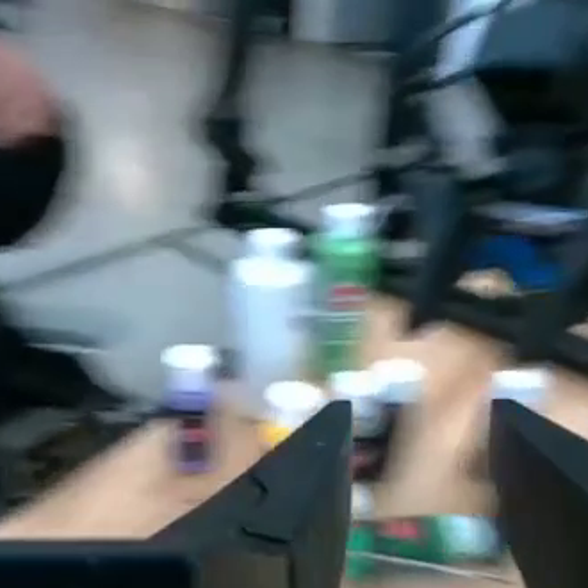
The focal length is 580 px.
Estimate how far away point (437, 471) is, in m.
0.47
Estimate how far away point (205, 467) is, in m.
0.44
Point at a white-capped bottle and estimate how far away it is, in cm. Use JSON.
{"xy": [271, 277], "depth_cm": 43.0}
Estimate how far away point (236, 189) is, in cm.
78.8
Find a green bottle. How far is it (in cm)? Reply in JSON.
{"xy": [346, 246], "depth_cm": 49.3}
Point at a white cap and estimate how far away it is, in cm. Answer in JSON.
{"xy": [398, 373], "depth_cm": 41.4}
